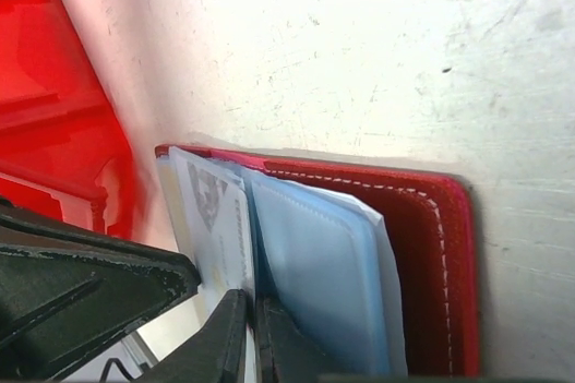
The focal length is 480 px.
With respect to the fingers, the card holder near (419, 200) is located on the right.
